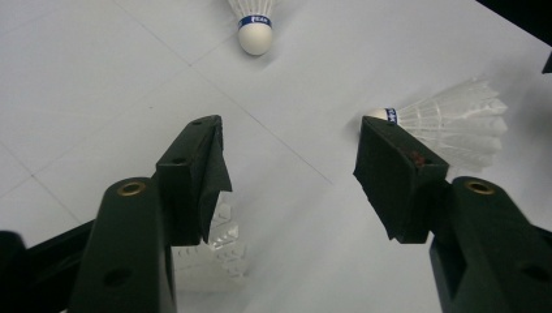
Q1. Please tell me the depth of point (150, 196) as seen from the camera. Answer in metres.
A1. approximately 0.074 metres

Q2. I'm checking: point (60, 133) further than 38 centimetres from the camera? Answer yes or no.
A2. no

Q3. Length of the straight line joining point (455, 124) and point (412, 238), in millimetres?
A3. approximately 124 millimetres

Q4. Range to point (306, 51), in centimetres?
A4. approximately 23.7 centimetres

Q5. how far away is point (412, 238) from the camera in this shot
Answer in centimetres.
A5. approximately 8.6 centimetres

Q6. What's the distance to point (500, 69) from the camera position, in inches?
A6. approximately 10.5 inches

